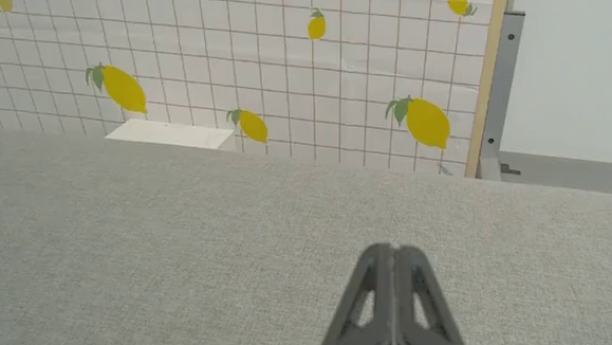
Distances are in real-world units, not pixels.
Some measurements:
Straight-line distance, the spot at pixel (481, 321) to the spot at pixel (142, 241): 23 cm.
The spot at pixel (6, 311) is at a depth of 31 cm.
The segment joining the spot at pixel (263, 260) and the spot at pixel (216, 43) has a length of 72 cm.
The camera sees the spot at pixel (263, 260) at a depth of 34 cm.
